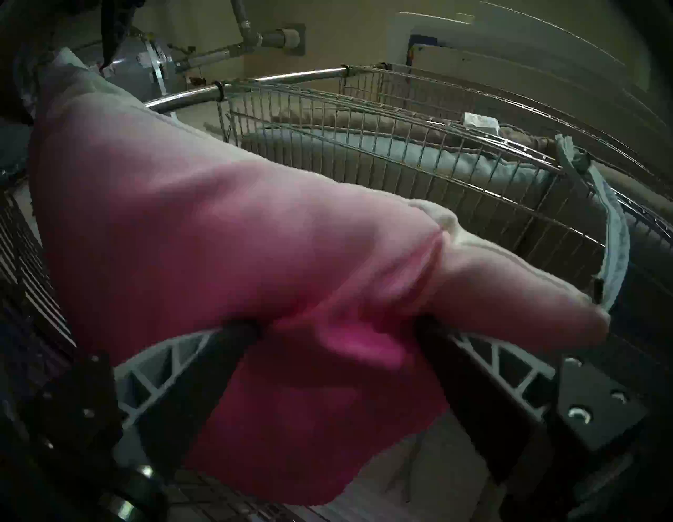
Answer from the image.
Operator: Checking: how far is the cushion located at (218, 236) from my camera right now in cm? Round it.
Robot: 10
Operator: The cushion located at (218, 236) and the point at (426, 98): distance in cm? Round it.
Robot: 89
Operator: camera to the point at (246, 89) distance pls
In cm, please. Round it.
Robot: 38
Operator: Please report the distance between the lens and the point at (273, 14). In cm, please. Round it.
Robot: 201
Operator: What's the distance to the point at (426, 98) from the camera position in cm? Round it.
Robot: 76
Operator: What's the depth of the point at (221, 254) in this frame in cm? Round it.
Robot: 10
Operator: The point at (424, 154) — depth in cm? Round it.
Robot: 30
